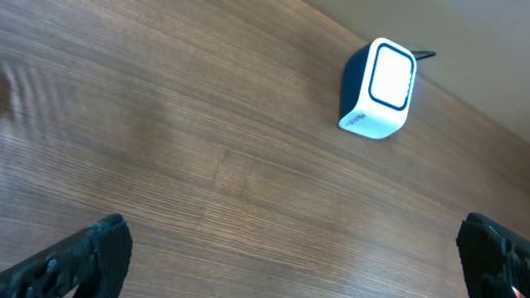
[request] Exercise: find the lateral displacement from the fingertips to the white barcode scanner. Give it in millimeters.
[reply] right: 116 mm
[request] How far must the jaws travel forward to reach the level of the white barcode scanner (millimeters)?
[reply] roughly 367 mm
